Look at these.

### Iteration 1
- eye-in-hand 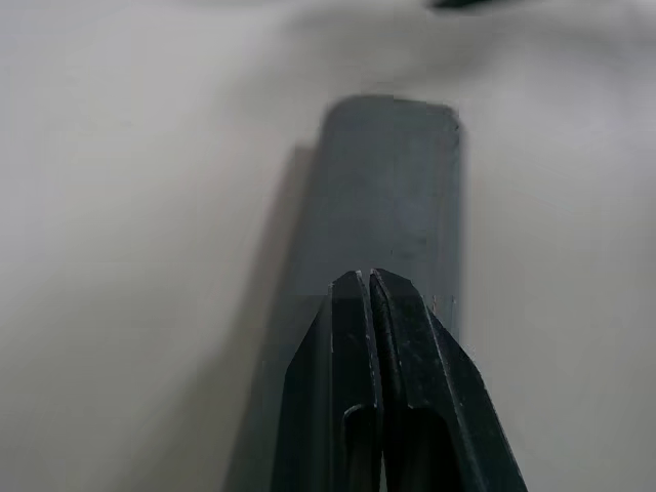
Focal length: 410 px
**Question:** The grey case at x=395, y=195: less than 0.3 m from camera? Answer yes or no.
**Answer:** Yes.

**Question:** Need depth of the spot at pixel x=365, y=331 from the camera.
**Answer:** 0.068 m.

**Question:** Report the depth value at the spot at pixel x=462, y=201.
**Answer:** 0.154 m.


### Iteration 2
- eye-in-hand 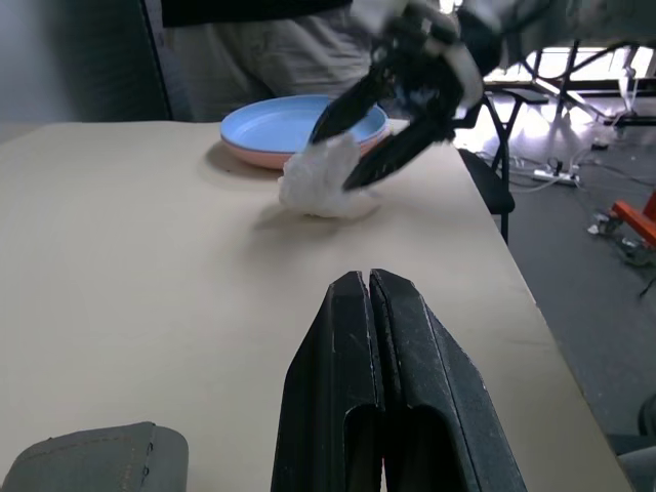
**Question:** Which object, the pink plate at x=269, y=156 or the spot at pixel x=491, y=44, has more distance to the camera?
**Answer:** The pink plate at x=269, y=156.

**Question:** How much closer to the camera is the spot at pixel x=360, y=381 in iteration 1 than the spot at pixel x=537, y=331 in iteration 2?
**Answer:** 0.169 m.

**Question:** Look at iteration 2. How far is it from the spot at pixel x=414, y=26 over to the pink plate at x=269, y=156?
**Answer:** 0.191 m.

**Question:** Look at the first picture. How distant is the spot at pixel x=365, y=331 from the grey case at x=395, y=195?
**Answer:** 0.060 m.

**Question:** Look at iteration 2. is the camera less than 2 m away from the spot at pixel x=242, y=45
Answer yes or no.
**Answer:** Yes.

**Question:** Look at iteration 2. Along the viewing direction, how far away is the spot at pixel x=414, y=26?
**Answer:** 0.250 m.

